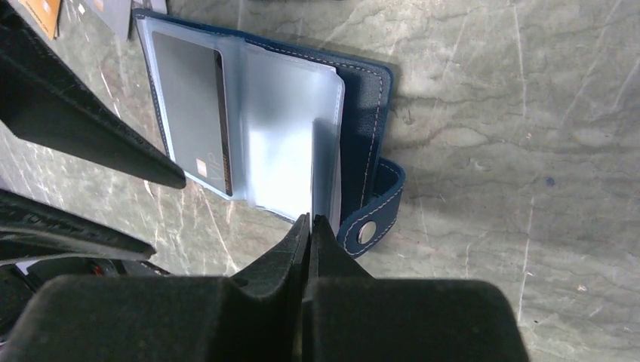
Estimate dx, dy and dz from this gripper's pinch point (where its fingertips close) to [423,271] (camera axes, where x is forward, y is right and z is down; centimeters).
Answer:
(1.9, 5.6, 2.9)

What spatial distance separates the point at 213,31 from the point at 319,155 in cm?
8.5

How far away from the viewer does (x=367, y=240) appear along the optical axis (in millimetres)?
139

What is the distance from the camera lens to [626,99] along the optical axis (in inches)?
3.78

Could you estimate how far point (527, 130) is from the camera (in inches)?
4.47

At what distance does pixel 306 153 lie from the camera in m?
0.162

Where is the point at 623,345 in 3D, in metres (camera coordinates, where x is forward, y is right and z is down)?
(0.131, 0.119, 0.067)

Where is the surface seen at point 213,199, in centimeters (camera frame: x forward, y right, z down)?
(24.2, -8.3, 1.5)

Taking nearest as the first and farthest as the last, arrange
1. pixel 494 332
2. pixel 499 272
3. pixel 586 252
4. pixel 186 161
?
pixel 494 332 < pixel 586 252 < pixel 499 272 < pixel 186 161

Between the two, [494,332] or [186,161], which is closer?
[494,332]

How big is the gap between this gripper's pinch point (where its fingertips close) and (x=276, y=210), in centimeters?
5.2

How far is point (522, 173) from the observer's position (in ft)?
0.396

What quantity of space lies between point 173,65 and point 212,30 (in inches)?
1.19

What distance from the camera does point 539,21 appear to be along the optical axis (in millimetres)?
98

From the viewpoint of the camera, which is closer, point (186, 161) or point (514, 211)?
point (514, 211)

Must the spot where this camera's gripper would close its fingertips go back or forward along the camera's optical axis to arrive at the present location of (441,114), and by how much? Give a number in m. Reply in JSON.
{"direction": "back", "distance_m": 0.023}

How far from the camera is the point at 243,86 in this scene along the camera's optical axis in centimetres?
16.4

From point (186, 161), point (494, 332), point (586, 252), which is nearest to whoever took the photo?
point (494, 332)

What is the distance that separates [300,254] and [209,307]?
0.211ft

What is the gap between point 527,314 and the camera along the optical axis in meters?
0.147

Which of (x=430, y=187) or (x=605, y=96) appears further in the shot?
(x=430, y=187)

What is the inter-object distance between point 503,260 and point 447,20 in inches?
3.96

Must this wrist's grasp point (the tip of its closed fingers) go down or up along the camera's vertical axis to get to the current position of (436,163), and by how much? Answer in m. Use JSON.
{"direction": "up", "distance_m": 0.025}

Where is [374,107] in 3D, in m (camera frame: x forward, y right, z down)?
(0.134, 0.020, -0.030)

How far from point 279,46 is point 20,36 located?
8.9cm

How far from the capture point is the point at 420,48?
119mm

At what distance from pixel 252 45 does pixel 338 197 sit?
0.081m
